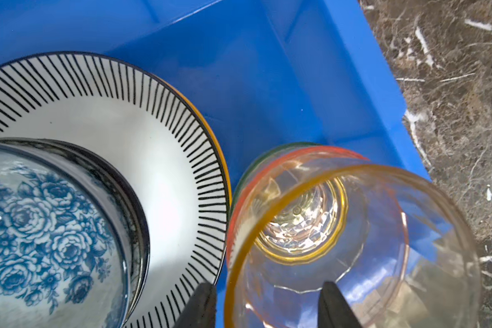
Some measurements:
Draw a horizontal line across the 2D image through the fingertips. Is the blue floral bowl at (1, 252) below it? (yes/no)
No.
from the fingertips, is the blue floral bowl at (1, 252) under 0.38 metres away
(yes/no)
Yes.
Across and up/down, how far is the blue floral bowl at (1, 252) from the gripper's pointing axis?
Left by 0.150 metres / down by 0.038 metres.
